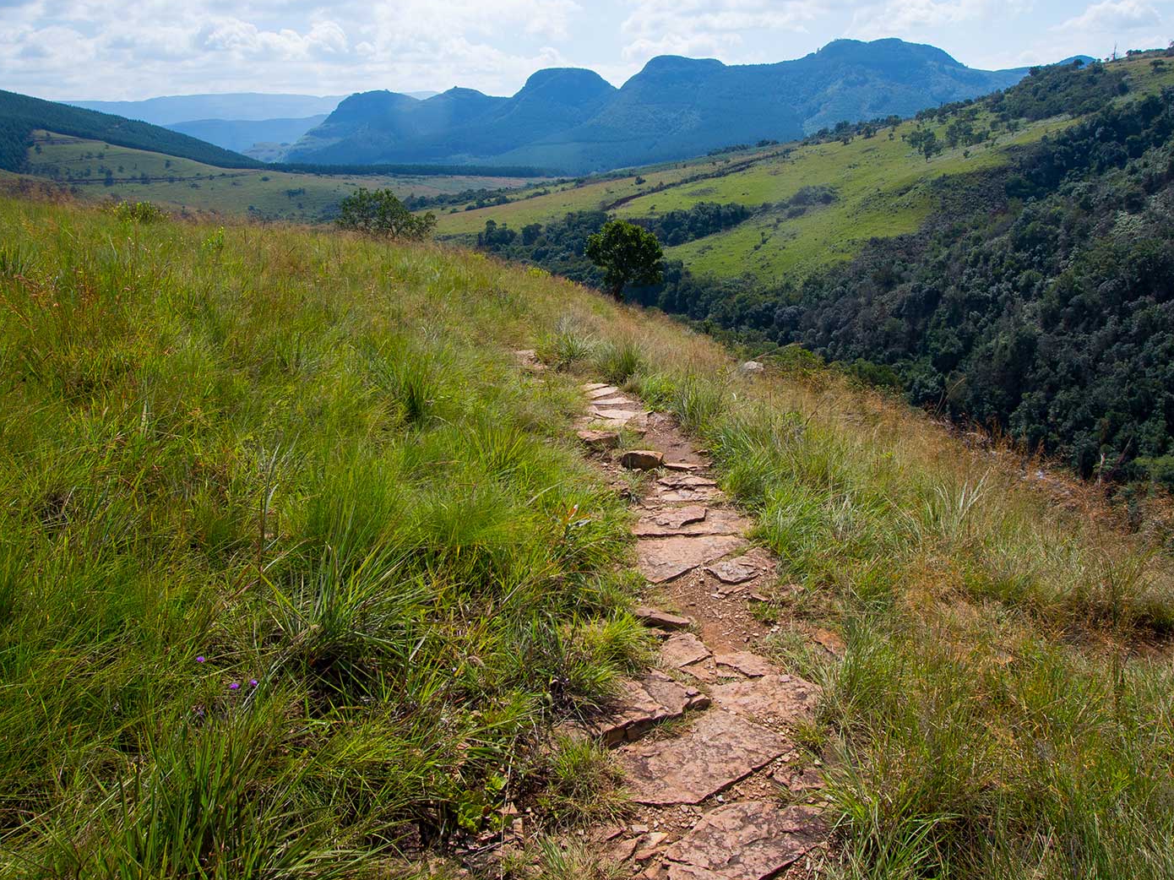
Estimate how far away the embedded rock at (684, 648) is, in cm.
292.4
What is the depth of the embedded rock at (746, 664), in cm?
291.0
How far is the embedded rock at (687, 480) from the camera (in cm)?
482.4
